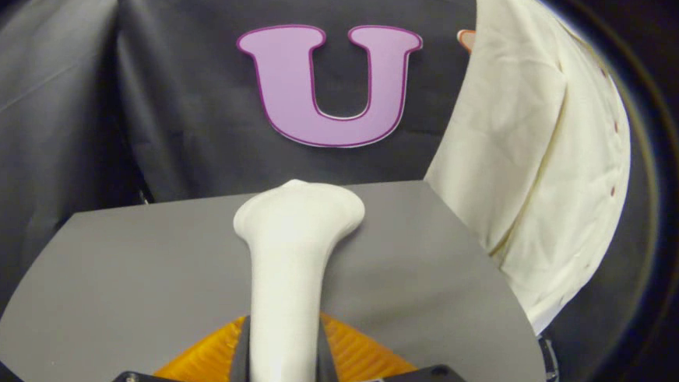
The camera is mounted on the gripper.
(1) hey which is further back, the grey table near <133, 281> or the spot at pixel <141, 330>
Answer in a sentence.
Solution: The grey table near <133, 281> is further away.
(2) i need the depth for the spot at pixel <450, 214>
Round it. Answer in a sentence.
Solution: It's roughly 10 inches from the lens.
(3) the spot at pixel <350, 351> vs the spot at pixel <325, 50>, which is further away
Tell me briefly.
Solution: Farther: the spot at pixel <325, 50>
(4) Tell me the distance between the spot at pixel <325, 50> and the grey table near <133, 281>. Round it. Answer in a sentence.
Solution: That's roughly 19 inches.
(5) Depth check: which is nearer the camera, the spot at pixel <135, 91> or the spot at pixel <312, 114>? Tell me briefly.
Solution: Should be the spot at pixel <135, 91>.
(6) what is distance of the spot at pixel <328, 32> to the camera
Round it. Tell me briefly.
Solution: Close to 15 inches.
(7) What distance is there between the spot at pixel <141, 330> and the spot at pixel <328, 32>? Round it. Tell me briefly.
Solution: About 21 inches apart.
